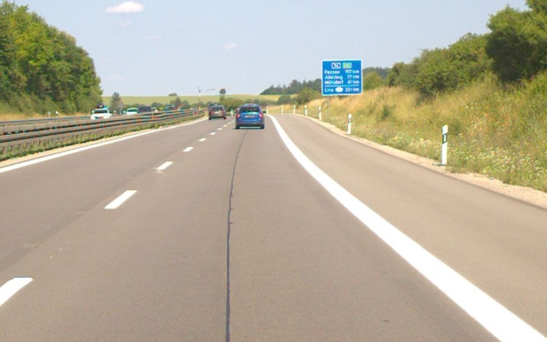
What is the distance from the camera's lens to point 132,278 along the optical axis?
687 inches

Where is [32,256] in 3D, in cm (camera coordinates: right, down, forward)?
(-242, 85, 1984)

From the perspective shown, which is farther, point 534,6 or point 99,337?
point 534,6

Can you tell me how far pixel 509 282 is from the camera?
56.6 ft

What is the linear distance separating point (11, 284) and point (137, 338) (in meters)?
4.05

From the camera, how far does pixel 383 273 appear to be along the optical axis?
715 inches

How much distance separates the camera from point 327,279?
1738 centimetres

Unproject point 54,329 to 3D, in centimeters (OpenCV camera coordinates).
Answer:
(-148, 107, 1342)

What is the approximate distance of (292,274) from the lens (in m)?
17.8

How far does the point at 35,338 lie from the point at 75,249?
7.82 m

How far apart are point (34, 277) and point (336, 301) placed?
125 inches

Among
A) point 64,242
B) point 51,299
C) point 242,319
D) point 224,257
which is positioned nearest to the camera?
point 242,319

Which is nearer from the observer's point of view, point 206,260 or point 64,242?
point 206,260

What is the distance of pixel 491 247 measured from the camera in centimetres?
2147

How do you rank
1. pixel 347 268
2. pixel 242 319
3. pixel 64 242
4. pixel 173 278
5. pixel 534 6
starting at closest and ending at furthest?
pixel 242 319, pixel 173 278, pixel 347 268, pixel 64 242, pixel 534 6

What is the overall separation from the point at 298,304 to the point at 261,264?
3929 mm

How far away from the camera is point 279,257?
65.1ft

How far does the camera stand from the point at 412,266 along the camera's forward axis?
19.0 m

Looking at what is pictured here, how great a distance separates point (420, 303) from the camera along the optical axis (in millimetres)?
15512

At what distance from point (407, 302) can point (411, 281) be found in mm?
1928

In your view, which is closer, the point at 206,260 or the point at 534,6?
the point at 206,260

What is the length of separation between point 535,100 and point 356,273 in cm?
4877

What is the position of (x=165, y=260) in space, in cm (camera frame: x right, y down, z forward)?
(-105, 86, 1924)
